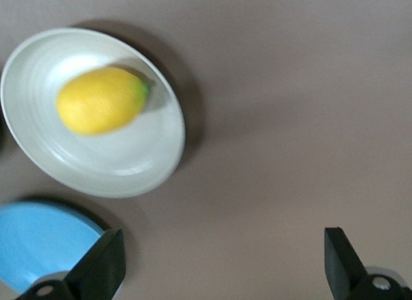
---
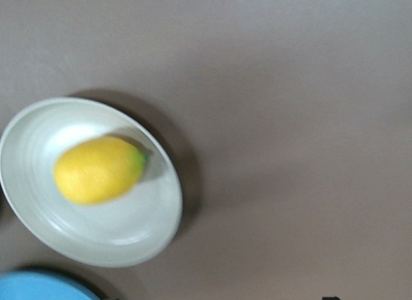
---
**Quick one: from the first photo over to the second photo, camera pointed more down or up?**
up

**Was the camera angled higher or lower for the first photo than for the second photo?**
lower

